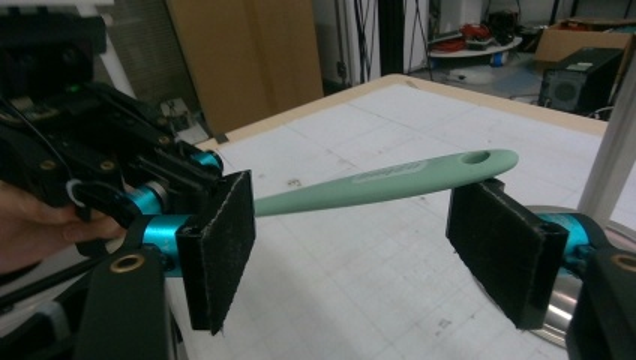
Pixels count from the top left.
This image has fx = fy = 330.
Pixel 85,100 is 18.4 cm above the tabletop.
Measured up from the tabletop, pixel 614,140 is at 11.2 cm.
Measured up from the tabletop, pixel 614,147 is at 10.8 cm.
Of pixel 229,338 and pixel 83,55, pixel 229,338 is lower.
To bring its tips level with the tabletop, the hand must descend 15.5 cm.
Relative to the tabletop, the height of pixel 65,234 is 12.3 cm.
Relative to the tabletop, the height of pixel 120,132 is 16.8 cm.
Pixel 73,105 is 18.4 cm above the tabletop.
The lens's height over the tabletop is 22.1 cm.
